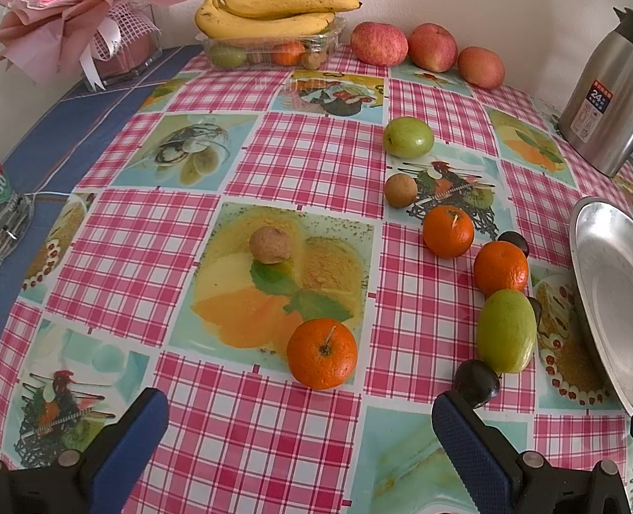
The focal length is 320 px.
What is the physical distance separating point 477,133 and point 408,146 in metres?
0.126

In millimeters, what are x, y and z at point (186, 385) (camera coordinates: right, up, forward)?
(-76, -73, 163)

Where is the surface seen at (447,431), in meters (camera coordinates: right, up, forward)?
(0.044, -0.054, 0.085)

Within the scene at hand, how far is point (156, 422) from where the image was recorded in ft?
0.268

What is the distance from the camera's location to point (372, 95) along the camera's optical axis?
0.332 meters

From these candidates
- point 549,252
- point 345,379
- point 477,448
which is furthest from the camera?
point 549,252

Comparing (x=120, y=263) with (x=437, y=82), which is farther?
(x=437, y=82)

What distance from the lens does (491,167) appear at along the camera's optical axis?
281 mm

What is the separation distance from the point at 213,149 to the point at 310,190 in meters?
0.108

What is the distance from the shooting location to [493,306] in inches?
6.49

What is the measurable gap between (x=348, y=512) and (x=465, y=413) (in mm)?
100

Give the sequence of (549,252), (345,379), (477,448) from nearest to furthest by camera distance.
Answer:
(477,448) → (345,379) → (549,252)

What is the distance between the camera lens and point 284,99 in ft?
1.042

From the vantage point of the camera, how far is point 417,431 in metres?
0.153

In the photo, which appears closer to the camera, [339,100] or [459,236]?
[459,236]

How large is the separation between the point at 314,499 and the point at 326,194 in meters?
0.209

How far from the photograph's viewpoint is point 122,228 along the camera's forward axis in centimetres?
22.6

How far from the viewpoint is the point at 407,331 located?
187mm

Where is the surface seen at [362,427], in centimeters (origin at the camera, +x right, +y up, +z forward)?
(2.6, -9.2, 15.4)

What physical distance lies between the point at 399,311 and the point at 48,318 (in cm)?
26.3

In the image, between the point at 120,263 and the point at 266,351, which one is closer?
the point at 266,351

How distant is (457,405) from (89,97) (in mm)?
599

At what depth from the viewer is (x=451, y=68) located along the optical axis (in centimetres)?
41.8
